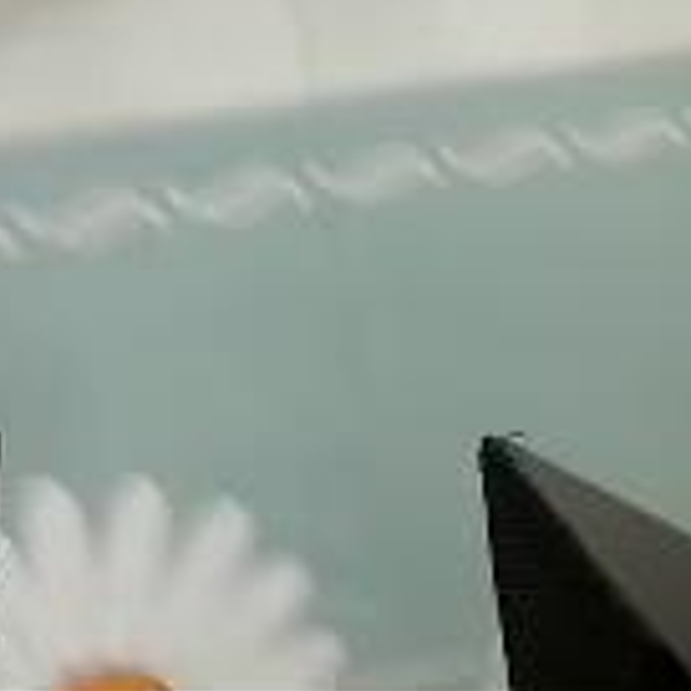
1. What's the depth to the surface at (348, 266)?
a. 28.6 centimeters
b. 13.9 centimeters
a. 28.6 centimeters
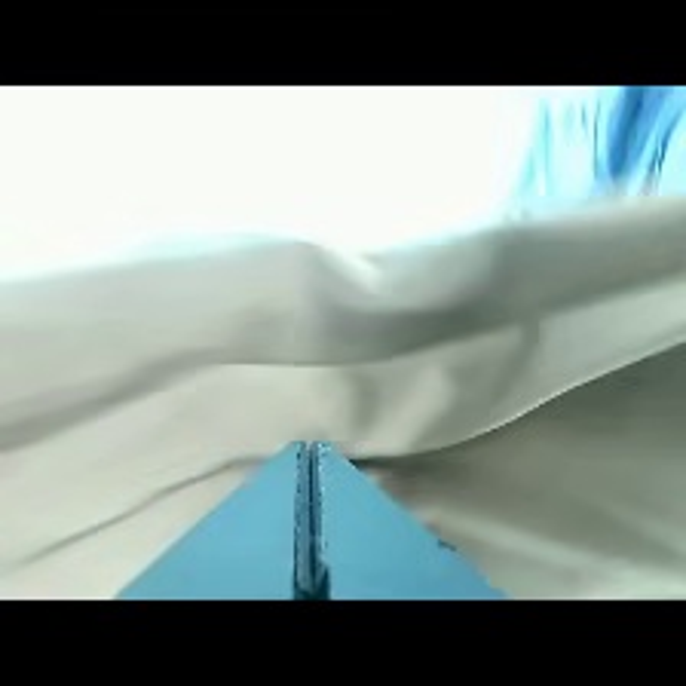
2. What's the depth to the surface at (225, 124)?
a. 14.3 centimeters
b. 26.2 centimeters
b. 26.2 centimeters
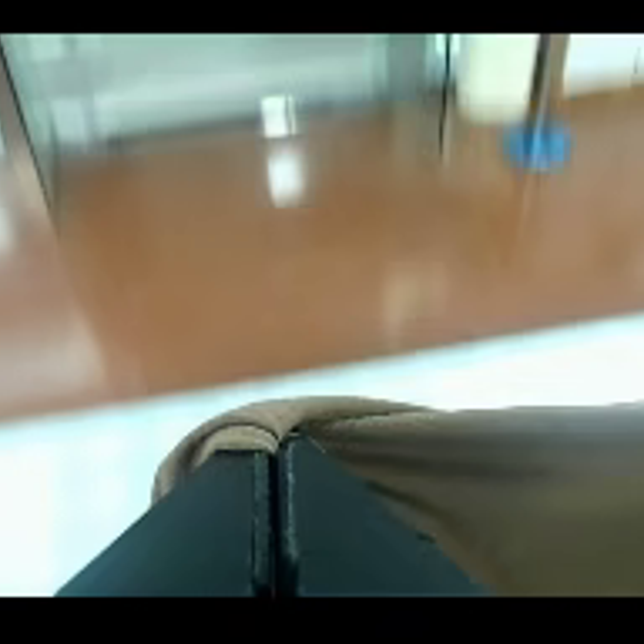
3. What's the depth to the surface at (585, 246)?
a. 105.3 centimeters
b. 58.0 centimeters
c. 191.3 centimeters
a. 105.3 centimeters
